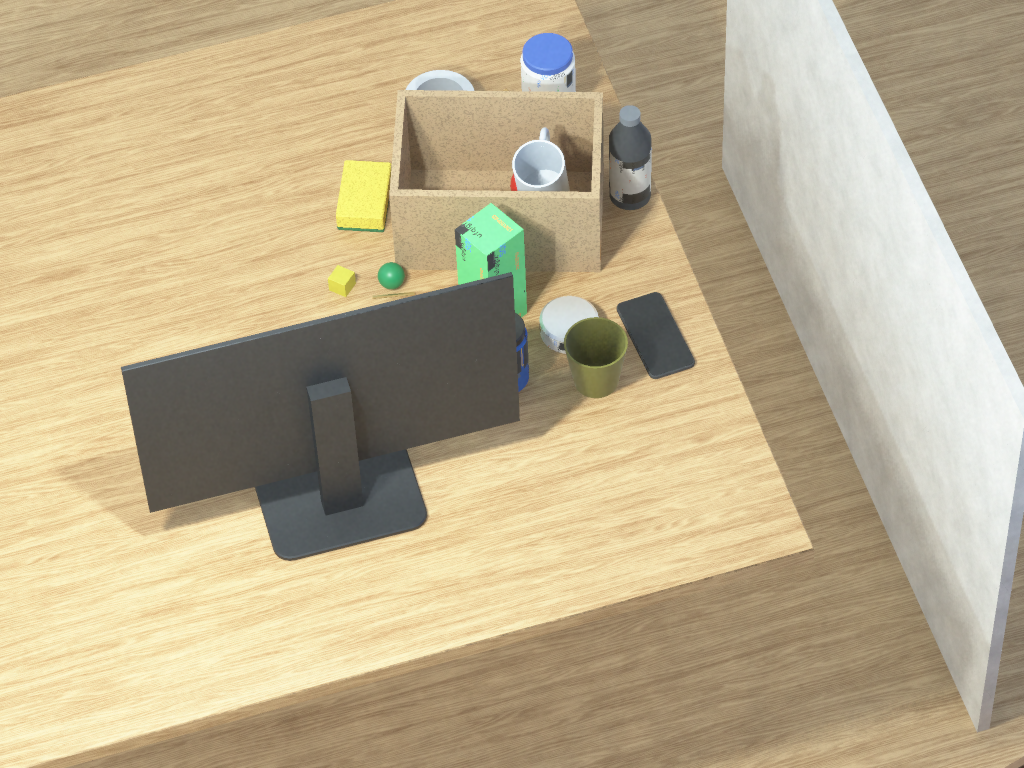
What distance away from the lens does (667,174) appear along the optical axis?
602.8cm

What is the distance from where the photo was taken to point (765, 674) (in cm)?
542.5

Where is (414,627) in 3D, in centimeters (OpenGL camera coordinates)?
(-13.3, -33.1, -475.2)

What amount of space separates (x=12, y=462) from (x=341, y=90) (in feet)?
2.682

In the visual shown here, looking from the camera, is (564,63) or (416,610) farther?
(564,63)

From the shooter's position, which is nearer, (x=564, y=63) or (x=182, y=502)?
(x=182, y=502)

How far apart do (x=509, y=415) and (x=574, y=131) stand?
0.526 m

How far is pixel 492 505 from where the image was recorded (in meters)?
4.867

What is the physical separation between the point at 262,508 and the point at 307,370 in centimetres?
31.5

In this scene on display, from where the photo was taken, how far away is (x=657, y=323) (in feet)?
16.528

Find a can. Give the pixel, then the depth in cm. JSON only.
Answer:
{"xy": [562, 319], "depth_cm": 501.3}

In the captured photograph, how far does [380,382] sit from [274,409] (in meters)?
0.147

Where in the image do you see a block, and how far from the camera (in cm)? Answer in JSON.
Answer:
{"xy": [341, 281], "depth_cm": 507.4}

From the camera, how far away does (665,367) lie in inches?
196.48

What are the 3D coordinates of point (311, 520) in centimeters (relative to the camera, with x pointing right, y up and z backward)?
(-27.8, -19.0, -484.9)

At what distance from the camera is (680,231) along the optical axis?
5.953m

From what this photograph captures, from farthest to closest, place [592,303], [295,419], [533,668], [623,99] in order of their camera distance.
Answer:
[623,99] → [533,668] → [592,303] → [295,419]

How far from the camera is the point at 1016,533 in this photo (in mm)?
4920

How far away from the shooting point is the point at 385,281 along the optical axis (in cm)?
507.3
